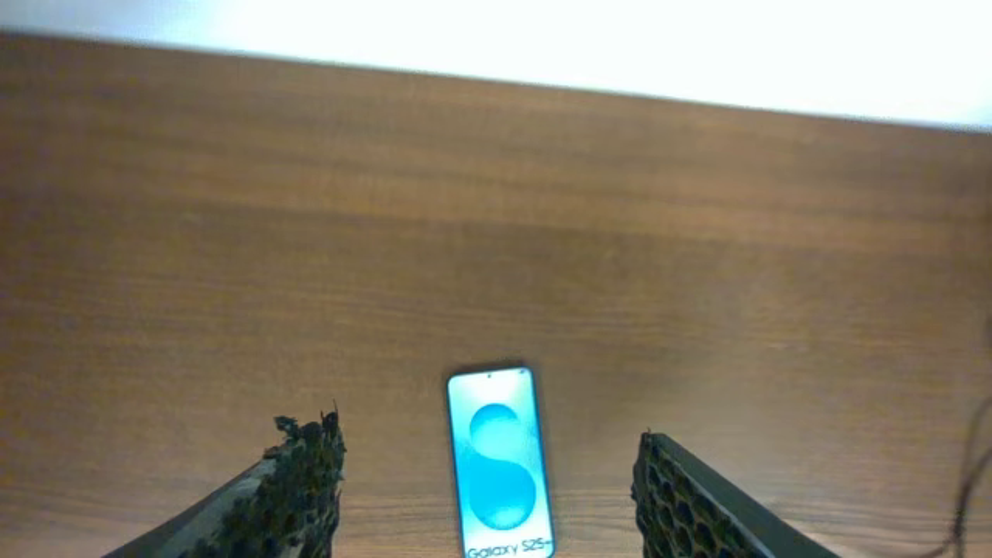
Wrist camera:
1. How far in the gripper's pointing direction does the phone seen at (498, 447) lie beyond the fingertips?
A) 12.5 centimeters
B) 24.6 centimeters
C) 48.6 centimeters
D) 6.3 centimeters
B)
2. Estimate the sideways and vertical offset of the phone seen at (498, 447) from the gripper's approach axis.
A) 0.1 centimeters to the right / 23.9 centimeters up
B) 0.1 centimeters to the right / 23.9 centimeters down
B)
